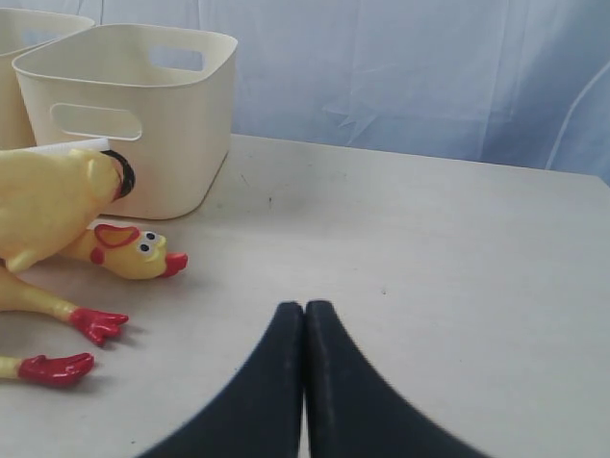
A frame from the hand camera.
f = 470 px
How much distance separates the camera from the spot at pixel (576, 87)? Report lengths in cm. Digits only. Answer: 71.9
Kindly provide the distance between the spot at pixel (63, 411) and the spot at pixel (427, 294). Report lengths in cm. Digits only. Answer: 29.3
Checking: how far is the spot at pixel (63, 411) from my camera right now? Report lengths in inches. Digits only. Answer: 12.2
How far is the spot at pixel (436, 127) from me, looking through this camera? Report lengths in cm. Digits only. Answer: 77.7
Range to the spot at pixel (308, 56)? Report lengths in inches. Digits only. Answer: 29.4
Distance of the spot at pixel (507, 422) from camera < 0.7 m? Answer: Yes
